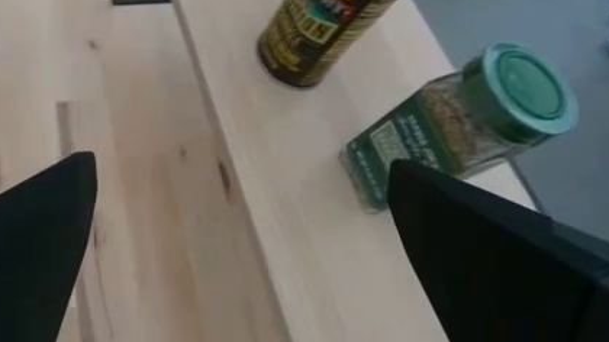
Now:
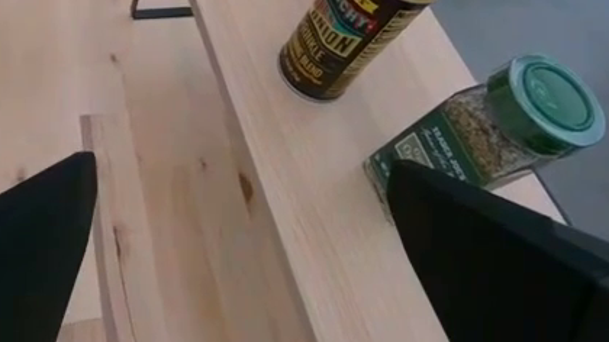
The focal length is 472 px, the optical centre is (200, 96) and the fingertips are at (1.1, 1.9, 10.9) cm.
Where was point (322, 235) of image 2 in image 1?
[297, 224]
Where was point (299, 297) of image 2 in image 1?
[272, 288]
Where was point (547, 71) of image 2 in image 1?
[521, 60]
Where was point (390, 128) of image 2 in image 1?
[368, 116]
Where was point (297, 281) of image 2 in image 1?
[271, 271]
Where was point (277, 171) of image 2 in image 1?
[254, 162]
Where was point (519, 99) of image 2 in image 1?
[493, 88]
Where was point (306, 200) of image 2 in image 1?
[282, 190]
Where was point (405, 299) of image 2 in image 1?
[378, 288]
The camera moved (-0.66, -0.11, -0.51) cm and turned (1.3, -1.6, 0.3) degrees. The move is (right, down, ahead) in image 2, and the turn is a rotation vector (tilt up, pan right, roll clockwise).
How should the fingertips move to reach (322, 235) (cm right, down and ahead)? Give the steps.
In image 1: (297, 224)
Lens distortion: small
Without the rotation = (297, 224) rotated by (-1.3, 1.6, -0.3) degrees = (312, 236)
Shift in x = 312 − 322 = -10 px
Pixels from centre = 312 − 200 = 112 px
Depth = (focal length × move right − pixels from centre × move ahead) / shift = (472 × (-0.66) − 112 × (-0.51)) / (-10) = (-311.52 − (-57.12)) / (-10) = -254.4 / (-10) = 25.4 cm
Right of the camera = (x − centre x) × depth / focal length = (322 − 200) × 25.4 / 472 = 6.6 cm
Down from the camera = (y − centre y) × depth / focal length = (235 − 96) × 25.4 / 472 = 7.5 cm
From the fingertips = (right, down, depth) − fingertips = (6.6, 7.5, 25.4) − (1.1, 1.9, 10.9) = (5.5, 5.6, 14.5) cm
Between the fingers? no
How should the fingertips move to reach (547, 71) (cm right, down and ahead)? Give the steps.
In image 1: (521, 60)
Lens distortion: small
Without the rotation = (521, 60) rotated by (-1.3, 1.6, -0.3) degrees = (540, 68)
Shift in x = 540 − 547 = -7 px, too small to triangulate
Depth by eye ≈ 20.0 cm
Right of the camera ≈ 14.9 cm
Down from the camera ≈ -1.1 cm
From the fingertips = (right, down, depth) − fingertips = (14.9, -1.1, 20.0) − (1.1, 1.9, 10.9) = (13.8, -3.0, 9.1) cm
Between the fingers? no
